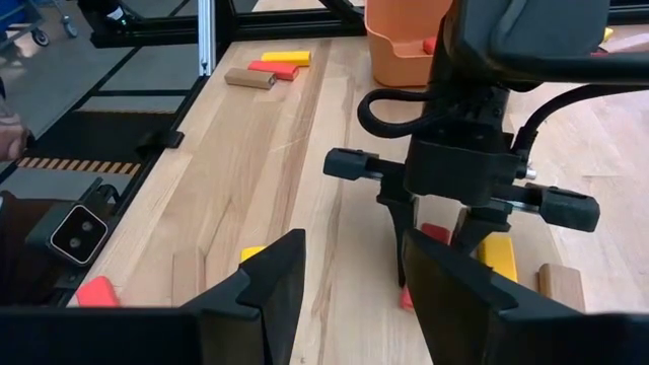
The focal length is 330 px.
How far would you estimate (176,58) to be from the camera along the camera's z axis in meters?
2.392

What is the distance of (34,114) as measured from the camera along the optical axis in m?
2.104

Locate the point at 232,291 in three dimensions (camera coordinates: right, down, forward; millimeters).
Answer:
(-18, 21, 64)

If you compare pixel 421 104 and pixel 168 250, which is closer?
pixel 168 250

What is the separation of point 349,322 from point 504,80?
195 millimetres

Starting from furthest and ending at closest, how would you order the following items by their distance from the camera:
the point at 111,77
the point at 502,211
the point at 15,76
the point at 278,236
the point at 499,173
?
the point at 15,76
the point at 111,77
the point at 278,236
the point at 502,211
the point at 499,173

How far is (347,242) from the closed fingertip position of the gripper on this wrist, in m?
0.192

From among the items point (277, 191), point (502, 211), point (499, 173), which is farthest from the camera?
point (277, 191)

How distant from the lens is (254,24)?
588 millimetres

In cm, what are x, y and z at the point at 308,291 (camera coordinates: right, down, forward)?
(-1.5, 8.8, 27.1)

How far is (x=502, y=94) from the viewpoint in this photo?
182 mm

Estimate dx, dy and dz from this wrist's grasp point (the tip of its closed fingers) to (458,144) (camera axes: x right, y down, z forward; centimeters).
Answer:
(5.9, -4.0, 6.3)

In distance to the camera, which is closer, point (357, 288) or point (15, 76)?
point (357, 288)

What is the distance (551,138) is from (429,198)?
0.524ft

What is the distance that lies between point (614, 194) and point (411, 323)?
0.753 ft

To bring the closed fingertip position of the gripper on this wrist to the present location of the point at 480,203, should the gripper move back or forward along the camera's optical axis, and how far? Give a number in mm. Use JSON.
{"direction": "forward", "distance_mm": 68}

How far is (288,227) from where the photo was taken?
315mm

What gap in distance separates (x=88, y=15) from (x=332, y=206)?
607 mm

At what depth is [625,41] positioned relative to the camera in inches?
17.07

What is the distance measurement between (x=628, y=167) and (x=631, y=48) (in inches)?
8.57

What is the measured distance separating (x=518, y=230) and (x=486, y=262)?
0.055m

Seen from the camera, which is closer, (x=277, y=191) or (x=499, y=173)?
(x=499, y=173)

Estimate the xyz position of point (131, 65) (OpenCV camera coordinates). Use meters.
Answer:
(-1.442, -0.885, 2.404)

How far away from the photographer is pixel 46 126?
1999 millimetres

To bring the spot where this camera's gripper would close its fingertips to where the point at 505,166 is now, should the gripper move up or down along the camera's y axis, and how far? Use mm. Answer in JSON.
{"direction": "up", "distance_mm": 28}

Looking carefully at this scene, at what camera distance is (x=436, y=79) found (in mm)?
205

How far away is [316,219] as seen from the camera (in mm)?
318
